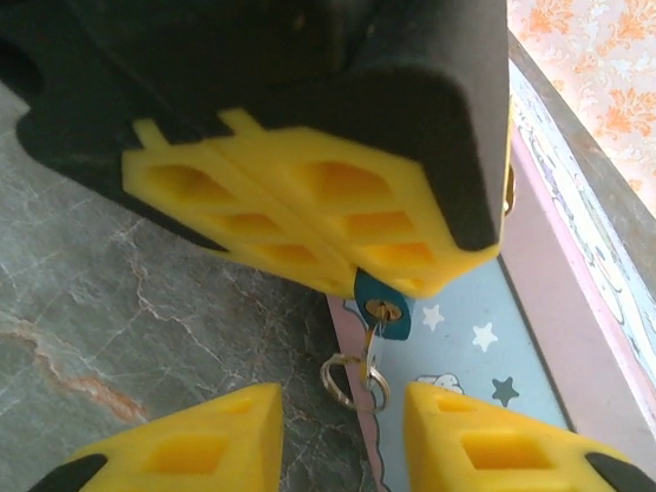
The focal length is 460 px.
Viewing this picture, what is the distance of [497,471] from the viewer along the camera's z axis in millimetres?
61

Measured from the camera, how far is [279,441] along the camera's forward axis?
0.299 feet

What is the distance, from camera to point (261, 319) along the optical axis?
17.5cm

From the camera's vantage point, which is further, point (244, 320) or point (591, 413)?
point (244, 320)

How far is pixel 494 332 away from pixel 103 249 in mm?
125

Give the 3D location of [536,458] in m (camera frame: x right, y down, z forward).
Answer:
(0.030, 0.031, 0.067)

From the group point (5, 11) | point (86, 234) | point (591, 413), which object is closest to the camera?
point (5, 11)

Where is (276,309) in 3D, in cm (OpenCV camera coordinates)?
(-2.0, 2.4, 18.0)

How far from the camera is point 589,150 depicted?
1.501 feet

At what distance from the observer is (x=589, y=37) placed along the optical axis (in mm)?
482

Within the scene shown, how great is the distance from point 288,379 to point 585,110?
0.50 meters

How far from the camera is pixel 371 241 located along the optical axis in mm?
64

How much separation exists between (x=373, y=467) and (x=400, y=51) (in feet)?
0.52

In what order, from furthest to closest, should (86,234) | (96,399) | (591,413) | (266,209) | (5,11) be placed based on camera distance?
(86,234)
(96,399)
(591,413)
(266,209)
(5,11)

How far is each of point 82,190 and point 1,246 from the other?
31mm

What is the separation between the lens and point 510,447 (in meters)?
0.07

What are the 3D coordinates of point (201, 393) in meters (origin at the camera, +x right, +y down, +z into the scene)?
(-0.041, 0.047, 0.151)

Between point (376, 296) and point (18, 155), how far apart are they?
0.445 feet

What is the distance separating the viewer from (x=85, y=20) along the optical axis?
0.107 feet

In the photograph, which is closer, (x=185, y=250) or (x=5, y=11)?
(x=5, y=11)

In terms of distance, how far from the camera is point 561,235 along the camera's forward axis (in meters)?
0.11

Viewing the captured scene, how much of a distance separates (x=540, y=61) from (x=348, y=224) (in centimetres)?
55.8
